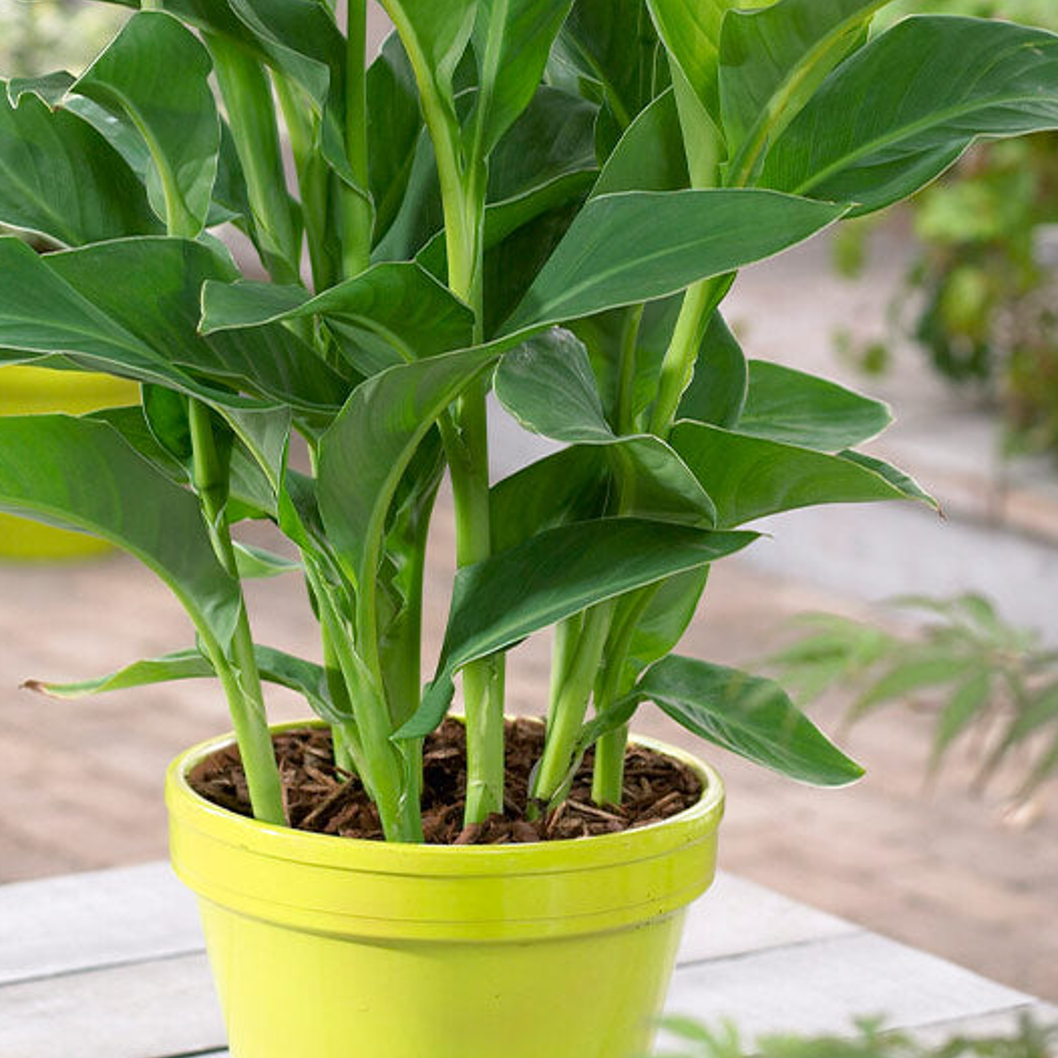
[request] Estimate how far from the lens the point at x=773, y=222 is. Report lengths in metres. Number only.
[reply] 1.507
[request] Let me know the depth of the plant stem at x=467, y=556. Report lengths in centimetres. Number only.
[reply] 167.8
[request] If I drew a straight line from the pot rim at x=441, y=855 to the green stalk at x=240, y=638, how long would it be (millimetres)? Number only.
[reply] 151
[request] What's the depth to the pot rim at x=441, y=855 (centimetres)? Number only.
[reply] 159.1
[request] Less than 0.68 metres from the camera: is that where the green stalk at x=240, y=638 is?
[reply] no
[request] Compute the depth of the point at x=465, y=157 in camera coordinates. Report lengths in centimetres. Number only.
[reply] 164.4
